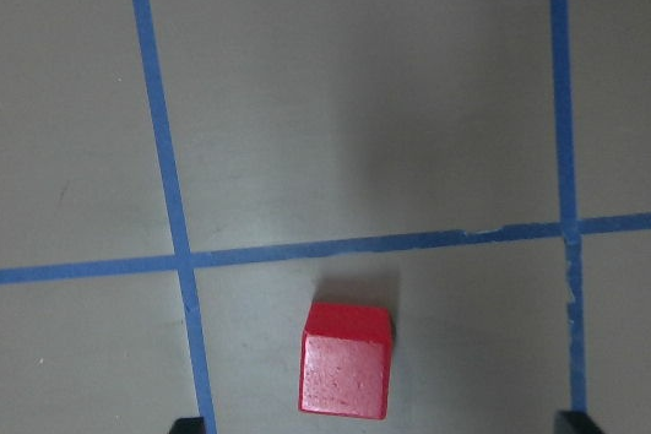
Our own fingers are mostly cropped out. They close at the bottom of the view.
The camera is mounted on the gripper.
Q: Are my fingertips within 9.4 centimetres of the red block?
A: no
